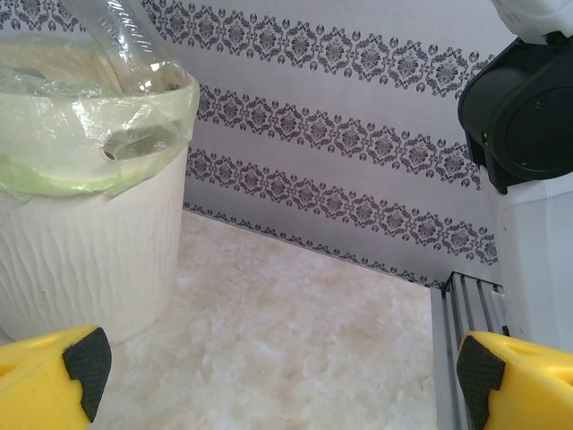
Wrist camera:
Query: Looking from the camera, how much further away is the spot at x=368, y=277 than the spot at x=47, y=87?
[A] 23.2 in [B] 36.3 in [C] 9.5 in [D] 14.8 in
Result: [D]
Query: Kindly provide the distance between the spot at x=47, y=87 and the spot at x=105, y=164.
[A] 1.5 in [B] 2.8 in [C] 4.9 in
Result: [B]
Query: Give the depth of the spot at x=125, y=286 relative to the camera.
[A] 26.1 in [B] 15.1 in [C] 45.0 in
Result: [B]
Query: Tell me if the spot at x=391, y=417 is beyond 30 in from the camera.
[A] No [B] Yes
Result: [A]
Query: Which is further into the scene, the spot at x=223, y=253 or the spot at x=105, y=164?
[A] the spot at x=223, y=253 [B] the spot at x=105, y=164
Result: [A]
Query: Report the depth value at the spot at x=264, y=280.
[A] 37.7 in [B] 22.5 in
Result: [B]
